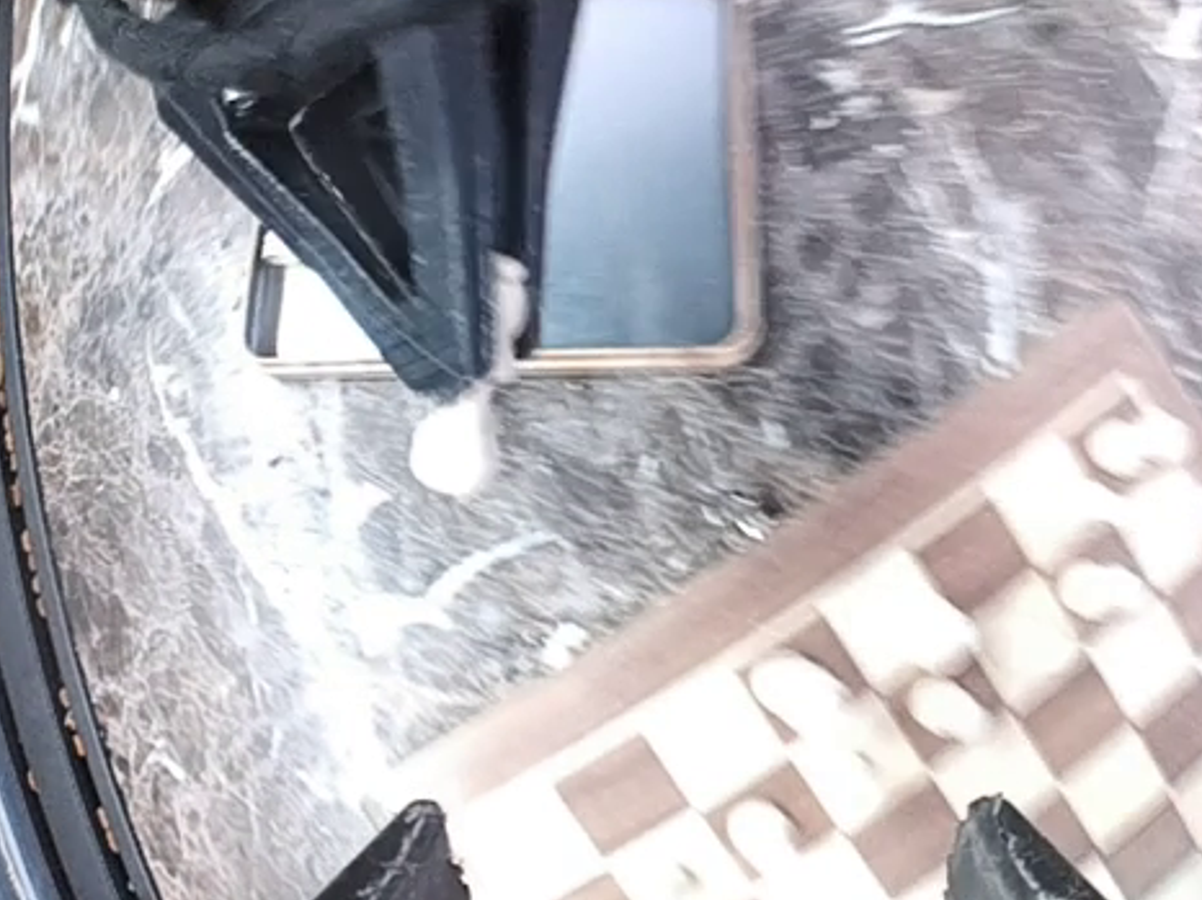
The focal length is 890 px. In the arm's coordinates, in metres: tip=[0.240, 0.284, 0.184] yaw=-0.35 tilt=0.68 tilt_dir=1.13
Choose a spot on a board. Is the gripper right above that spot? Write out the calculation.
Board: at (677, 633)
Spot straight below the gripper: (672, 709)
Offset right in the picture ≈ 0.001 m
Offset up in the picture ≈ 0.022 m
Picture right, in the arm's axes = (cos(yaw), sin(yaw)) = (cos(-0.35), sin(-0.35)) = (0.939, -0.343)
Picture up, in the arm's axes = (-sin(yaw), cos(yaw)) = (0.343, 0.939)
Move = offset right × picture right + offset up × picture up = 0.001 × (0.939, -0.343) + 0.022 × (0.343, 0.939) = (0.008, 0.020) m
Target = tip + move = (0.240, 0.284) + (0.008, 0.020) = (0.248, 0.304) m
Distance to move = √(0.008² + 0.020²) = 0.022 m
Lined up (within 0.02 m)? 0.022 ≥ 0.02, so no
